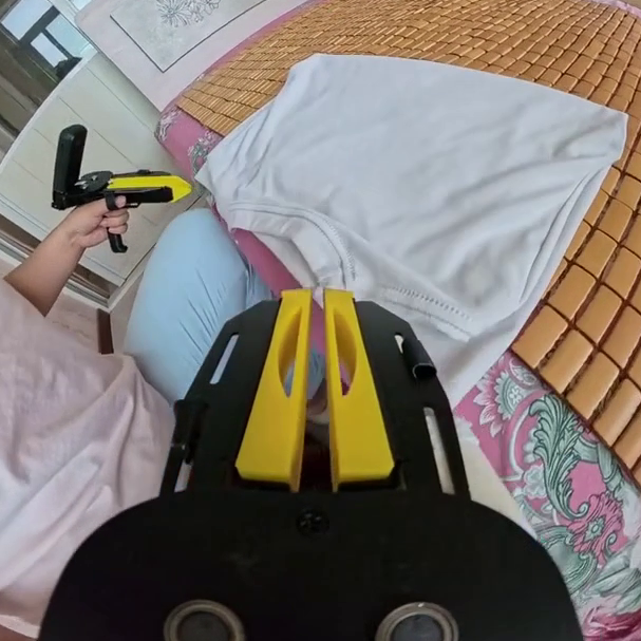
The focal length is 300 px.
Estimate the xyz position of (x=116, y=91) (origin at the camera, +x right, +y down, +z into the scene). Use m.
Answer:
(-0.830, -0.902, 0.792)

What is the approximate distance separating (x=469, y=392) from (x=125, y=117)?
1.458 m

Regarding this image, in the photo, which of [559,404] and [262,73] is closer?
[559,404]

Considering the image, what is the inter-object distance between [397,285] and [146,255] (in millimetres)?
1570

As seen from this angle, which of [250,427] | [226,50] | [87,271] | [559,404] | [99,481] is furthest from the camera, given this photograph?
[87,271]

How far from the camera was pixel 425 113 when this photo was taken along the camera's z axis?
9.79 inches

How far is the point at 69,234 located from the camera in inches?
12.51

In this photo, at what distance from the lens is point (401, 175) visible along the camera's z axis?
0.783ft

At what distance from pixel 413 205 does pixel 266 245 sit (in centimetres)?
17.0

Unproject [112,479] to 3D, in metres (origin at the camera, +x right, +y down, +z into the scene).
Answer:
(-0.175, 0.141, 0.198)

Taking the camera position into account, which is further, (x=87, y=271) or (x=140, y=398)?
(x=87, y=271)

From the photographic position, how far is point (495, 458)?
0.513 feet

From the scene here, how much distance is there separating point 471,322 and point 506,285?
0.114ft

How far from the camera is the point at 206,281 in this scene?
0.412m

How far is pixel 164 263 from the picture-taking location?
41.1cm

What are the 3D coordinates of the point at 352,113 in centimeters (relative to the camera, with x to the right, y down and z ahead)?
(3.9, -24.3, 29.7)

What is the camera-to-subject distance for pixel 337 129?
11.71 inches

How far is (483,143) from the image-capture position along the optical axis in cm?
21.0

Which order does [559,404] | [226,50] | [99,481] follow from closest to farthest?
[559,404], [99,481], [226,50]

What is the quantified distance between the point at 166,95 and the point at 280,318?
1.228 meters

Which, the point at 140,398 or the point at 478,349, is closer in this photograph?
the point at 478,349

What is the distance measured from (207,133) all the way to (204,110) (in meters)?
0.161

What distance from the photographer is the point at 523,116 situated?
7.75 inches
